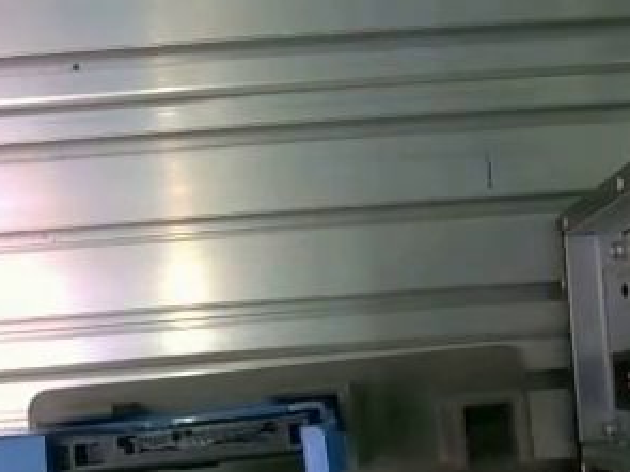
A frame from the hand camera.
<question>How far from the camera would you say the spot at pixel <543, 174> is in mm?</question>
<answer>387 mm</answer>
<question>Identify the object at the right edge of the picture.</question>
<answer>A grey metal frame or bracket</answer>
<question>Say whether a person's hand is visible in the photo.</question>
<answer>No, no hand is visible.</answer>
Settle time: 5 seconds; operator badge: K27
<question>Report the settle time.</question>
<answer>5 seconds</answer>
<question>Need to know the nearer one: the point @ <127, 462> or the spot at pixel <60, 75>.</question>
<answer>the point @ <127, 462></answer>
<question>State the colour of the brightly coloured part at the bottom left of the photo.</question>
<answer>Blue</answer>
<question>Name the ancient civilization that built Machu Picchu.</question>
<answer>The Inca civilization built Machu Picchu.</answer>
